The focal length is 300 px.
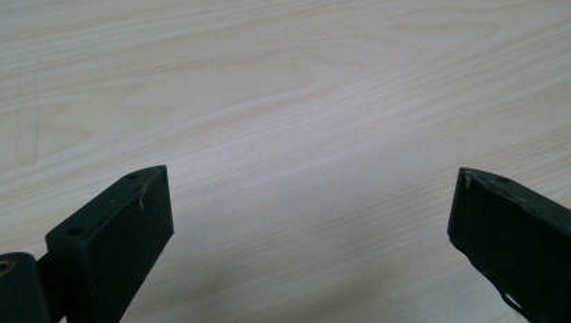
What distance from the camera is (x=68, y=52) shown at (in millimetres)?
171

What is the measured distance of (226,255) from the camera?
118mm

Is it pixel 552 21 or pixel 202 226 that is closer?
pixel 202 226

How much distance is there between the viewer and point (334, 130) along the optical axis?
0.482ft

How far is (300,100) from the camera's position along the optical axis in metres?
0.155

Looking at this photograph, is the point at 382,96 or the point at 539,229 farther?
the point at 382,96

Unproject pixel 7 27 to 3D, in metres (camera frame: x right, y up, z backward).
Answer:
(-0.168, 0.081, -0.181)

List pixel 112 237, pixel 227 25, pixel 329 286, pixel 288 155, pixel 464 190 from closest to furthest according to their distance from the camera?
pixel 112 237, pixel 464 190, pixel 329 286, pixel 288 155, pixel 227 25

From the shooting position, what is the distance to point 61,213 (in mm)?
126

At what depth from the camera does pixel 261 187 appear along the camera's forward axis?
132 mm

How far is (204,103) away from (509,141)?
150mm

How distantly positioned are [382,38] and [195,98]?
0.372 feet

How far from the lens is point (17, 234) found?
0.397 feet

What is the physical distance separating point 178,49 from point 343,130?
0.105 m

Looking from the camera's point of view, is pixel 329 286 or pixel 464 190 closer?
pixel 464 190

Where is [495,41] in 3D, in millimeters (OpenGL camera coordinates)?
(124, 71, -179)

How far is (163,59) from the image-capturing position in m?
0.169

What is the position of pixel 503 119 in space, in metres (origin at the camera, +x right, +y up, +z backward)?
(0.109, 0.021, -0.151)

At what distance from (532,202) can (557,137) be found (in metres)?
0.109

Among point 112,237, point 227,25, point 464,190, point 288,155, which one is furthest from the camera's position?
point 227,25

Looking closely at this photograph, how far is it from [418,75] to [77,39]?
19.7cm

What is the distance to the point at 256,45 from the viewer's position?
175mm

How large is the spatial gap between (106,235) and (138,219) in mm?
11
